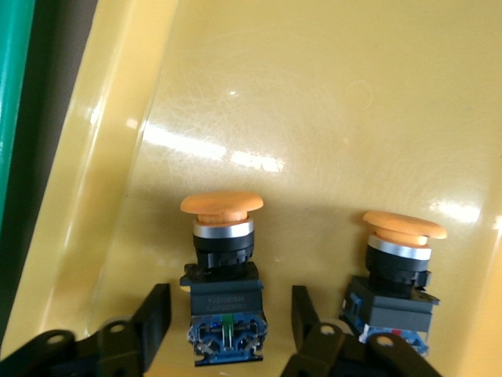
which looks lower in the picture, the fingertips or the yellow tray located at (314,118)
The fingertips
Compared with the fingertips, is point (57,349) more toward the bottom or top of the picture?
Bottom
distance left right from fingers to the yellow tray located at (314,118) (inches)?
Right 1.8 inches
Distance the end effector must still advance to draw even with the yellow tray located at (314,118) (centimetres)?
1.4 centimetres
